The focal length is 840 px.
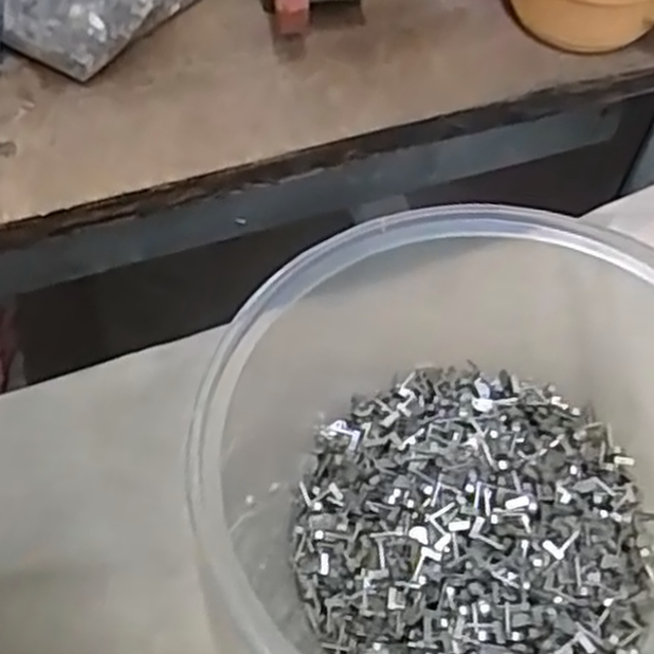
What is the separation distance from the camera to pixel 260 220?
1.174 feet

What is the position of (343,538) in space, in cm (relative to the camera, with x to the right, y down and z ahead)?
(0.5, 6.2, 24.5)

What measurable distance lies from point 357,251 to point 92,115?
0.145m

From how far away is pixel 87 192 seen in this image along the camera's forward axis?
290 mm

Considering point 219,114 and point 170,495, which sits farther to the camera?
point 219,114

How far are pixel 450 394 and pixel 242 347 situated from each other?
7.8 centimetres

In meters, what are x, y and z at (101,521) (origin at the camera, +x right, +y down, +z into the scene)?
(-0.070, 0.060, 0.254)

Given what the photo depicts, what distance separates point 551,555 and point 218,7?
249 mm

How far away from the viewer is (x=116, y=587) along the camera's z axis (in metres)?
0.241

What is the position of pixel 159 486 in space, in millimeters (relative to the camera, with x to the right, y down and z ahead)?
(-53, 50, 260)

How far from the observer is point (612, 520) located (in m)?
0.236

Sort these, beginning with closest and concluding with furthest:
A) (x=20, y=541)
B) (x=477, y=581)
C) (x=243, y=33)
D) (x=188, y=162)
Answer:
(x=477, y=581) < (x=20, y=541) < (x=188, y=162) < (x=243, y=33)

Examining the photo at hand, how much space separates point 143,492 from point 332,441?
6.1 centimetres

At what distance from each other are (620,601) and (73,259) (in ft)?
0.768

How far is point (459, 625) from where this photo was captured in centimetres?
22.5

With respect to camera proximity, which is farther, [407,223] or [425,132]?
[425,132]

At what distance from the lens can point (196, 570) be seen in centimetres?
24.4

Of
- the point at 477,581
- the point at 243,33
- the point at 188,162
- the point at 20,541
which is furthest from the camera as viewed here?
the point at 243,33

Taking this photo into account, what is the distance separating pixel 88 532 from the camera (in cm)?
25.2

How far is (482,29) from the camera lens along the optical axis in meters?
0.341

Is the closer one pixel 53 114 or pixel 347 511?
pixel 347 511

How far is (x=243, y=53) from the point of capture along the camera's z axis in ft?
1.091

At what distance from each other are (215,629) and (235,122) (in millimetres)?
181
